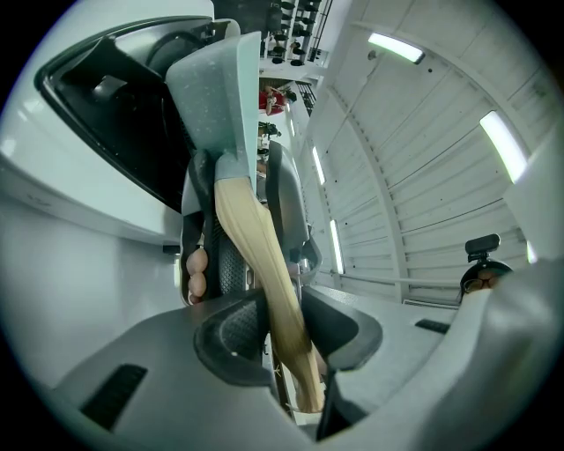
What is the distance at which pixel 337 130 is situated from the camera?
2765 millimetres

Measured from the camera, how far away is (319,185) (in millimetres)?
4014

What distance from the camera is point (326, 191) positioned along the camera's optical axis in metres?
3.813

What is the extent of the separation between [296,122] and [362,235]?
5.426 meters

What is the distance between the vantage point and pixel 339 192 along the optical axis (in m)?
3.150

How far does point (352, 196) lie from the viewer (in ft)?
8.833

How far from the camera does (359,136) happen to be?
2.046m

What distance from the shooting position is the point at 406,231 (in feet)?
4.876

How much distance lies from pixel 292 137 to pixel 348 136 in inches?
125.79

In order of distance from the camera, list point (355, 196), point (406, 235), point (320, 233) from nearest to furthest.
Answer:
point (406, 235), point (355, 196), point (320, 233)

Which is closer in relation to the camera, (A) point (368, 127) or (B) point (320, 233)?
(A) point (368, 127)

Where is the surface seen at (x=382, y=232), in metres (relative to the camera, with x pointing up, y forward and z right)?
(-0.156, 1.962, 1.652)

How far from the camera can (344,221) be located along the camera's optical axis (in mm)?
3067

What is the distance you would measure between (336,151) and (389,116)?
5.441 feet

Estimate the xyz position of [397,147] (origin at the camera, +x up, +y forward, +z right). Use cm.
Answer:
(110.8, 143.6, 165.7)

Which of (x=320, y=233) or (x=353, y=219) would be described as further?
(x=320, y=233)

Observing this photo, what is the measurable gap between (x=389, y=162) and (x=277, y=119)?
5.487m

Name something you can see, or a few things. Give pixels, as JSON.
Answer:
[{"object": "handle", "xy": [256, 256]}, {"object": "pan", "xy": [217, 96]}]
